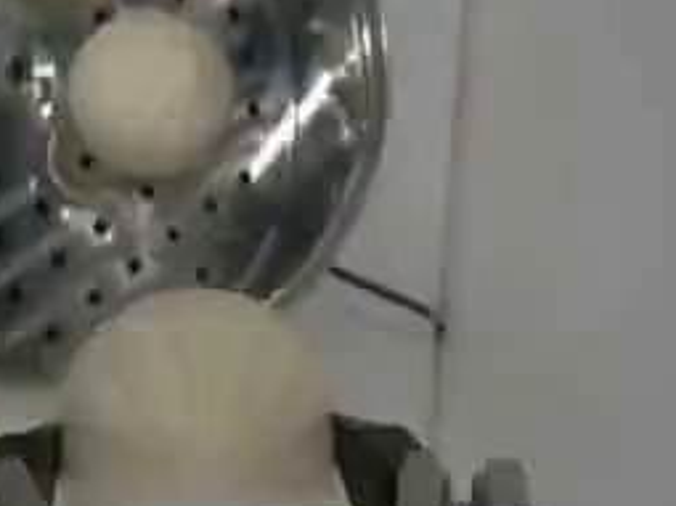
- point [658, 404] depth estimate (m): 0.492
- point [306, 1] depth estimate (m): 0.402
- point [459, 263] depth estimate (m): 0.641
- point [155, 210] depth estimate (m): 0.391
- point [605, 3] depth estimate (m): 0.601
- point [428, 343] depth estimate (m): 0.626
